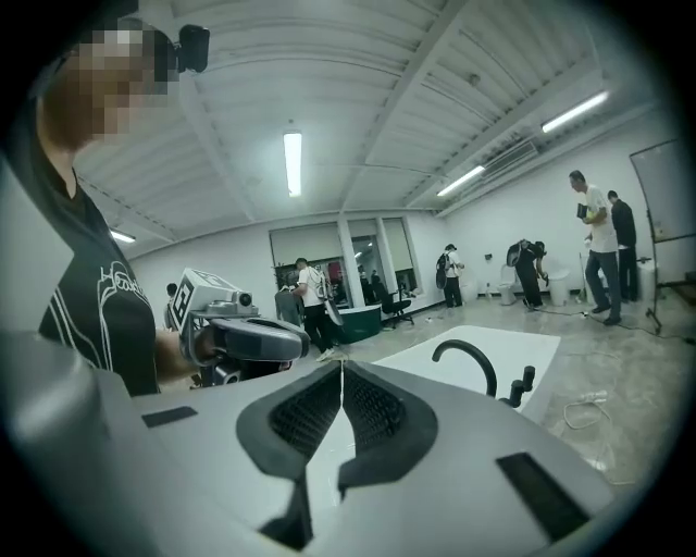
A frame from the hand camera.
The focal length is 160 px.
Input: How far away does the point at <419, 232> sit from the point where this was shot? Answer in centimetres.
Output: Around 386.9 centimetres
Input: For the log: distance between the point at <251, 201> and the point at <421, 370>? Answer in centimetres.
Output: Around 311.2 centimetres
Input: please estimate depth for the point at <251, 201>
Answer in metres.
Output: Around 2.348 metres
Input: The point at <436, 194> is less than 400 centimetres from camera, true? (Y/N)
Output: Y
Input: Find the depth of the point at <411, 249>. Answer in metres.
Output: Around 3.845 metres
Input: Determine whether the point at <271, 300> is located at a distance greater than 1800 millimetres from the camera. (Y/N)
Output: Y
